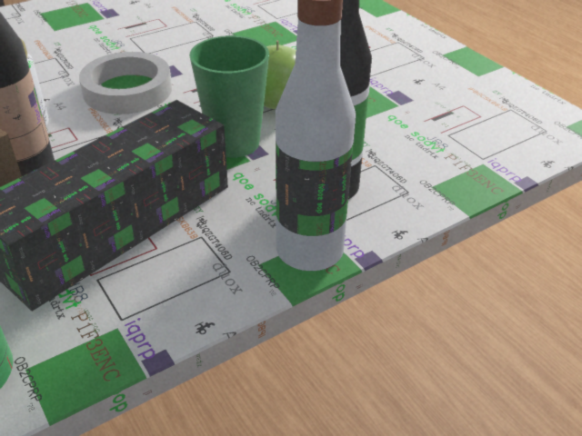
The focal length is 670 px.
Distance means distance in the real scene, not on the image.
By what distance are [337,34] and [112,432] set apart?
43.98 inches

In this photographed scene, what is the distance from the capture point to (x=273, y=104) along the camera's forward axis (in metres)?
0.73

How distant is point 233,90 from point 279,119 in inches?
6.04

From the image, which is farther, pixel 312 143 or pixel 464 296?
pixel 464 296

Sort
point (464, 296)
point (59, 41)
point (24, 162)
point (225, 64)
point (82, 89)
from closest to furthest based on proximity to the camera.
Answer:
point (24, 162) → point (225, 64) → point (82, 89) → point (59, 41) → point (464, 296)

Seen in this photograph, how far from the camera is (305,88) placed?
467 millimetres

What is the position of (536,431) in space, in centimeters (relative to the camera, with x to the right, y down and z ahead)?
(49.6, 43.1, 135.1)

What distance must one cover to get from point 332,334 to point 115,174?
1059mm

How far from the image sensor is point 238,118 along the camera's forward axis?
2.143ft

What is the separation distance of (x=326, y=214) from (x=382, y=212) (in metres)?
0.11

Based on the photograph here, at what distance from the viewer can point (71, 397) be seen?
0.47 meters

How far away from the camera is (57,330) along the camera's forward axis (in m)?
0.52

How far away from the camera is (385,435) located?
134.0 cm

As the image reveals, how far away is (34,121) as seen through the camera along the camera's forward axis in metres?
0.61

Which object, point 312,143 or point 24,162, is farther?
point 24,162

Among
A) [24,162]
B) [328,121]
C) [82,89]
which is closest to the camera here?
[328,121]

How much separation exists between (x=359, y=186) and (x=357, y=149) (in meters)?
0.06

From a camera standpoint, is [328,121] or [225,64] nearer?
[328,121]

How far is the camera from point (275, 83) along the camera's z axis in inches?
28.15

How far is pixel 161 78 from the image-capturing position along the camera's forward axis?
2.502 feet

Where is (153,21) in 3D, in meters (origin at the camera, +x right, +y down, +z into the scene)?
(-0.192, -0.274, 0.930)

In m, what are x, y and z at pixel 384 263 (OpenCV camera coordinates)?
(0.081, 0.040, 0.582)

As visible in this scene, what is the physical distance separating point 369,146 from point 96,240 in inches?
12.00
